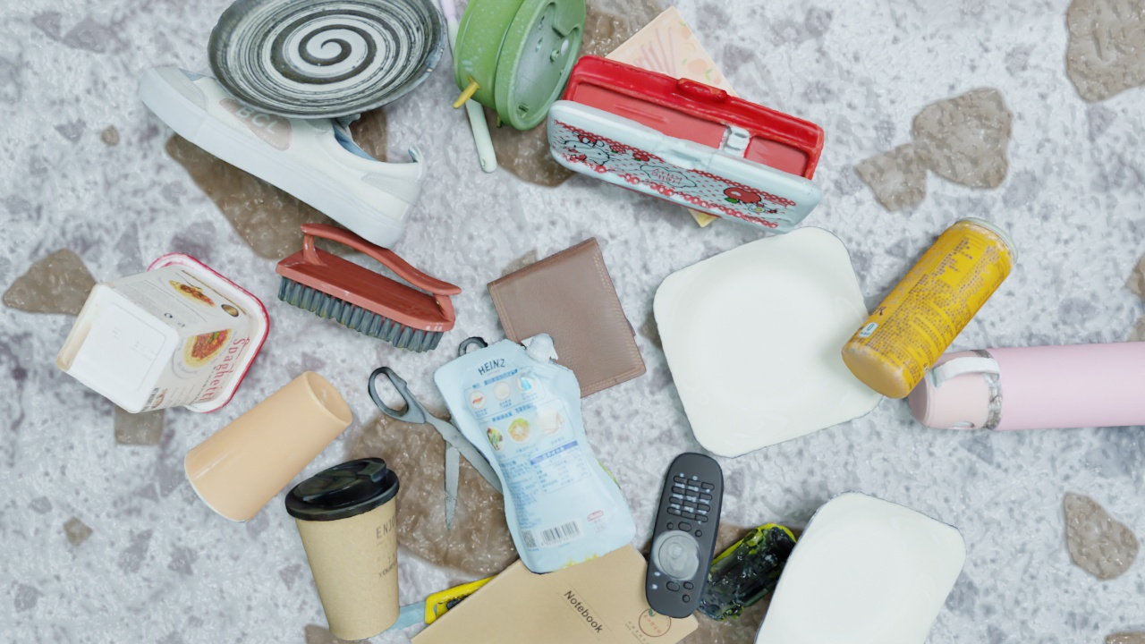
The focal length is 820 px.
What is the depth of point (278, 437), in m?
0.656
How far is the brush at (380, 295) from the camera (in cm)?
67.6
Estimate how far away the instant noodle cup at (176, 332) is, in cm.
66.4
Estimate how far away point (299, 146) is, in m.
0.611
